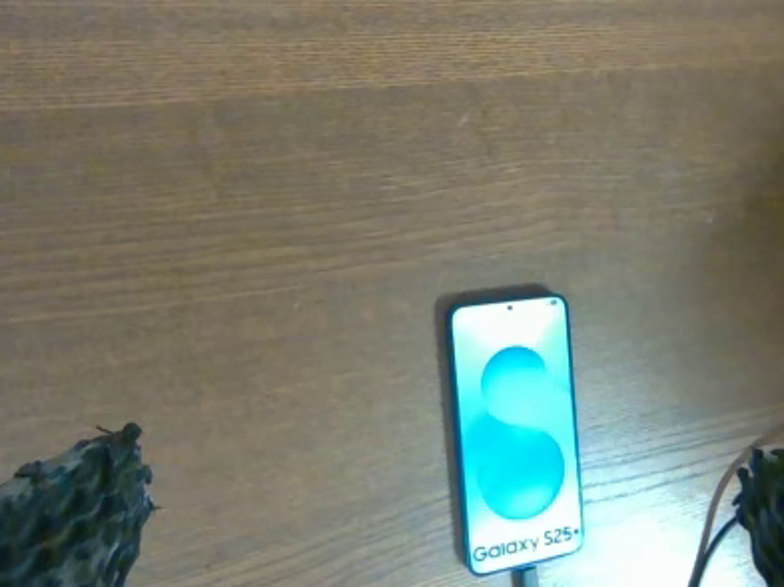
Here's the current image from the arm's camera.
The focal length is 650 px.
<question>In the real world, how long is the phone @ <507, 336>?</question>
<answer>15.4 cm</answer>
<question>Give me the depth of the phone @ <507, 336>.</question>
<answer>37.7 cm</answer>
